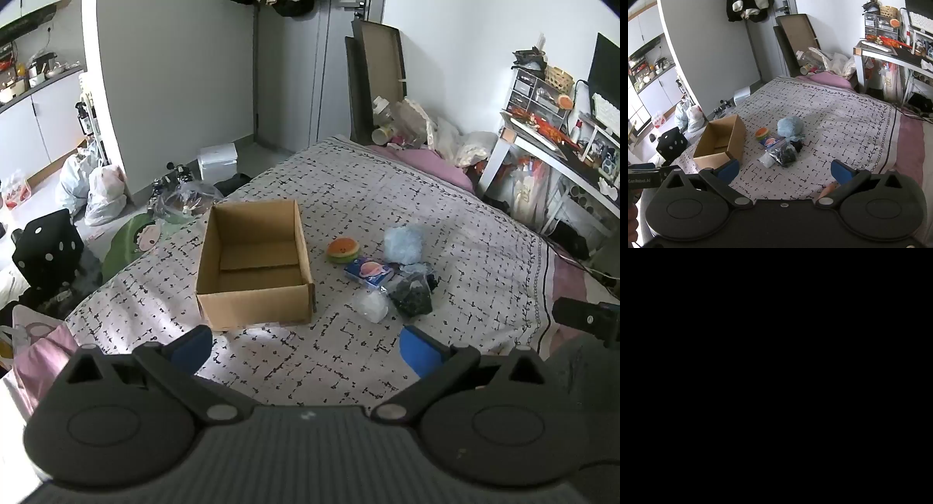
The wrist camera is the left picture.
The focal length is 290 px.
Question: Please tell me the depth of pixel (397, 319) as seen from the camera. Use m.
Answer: Approximately 0.435 meters.

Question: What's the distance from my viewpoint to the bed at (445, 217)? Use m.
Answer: Approximately 0.621 meters.

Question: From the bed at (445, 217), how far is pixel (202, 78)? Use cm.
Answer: Approximately 136.4 centimeters.

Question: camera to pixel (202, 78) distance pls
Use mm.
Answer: Approximately 1226 millimeters.

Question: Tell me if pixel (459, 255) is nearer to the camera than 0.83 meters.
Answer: Yes.

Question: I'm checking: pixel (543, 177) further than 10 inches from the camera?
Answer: Yes.

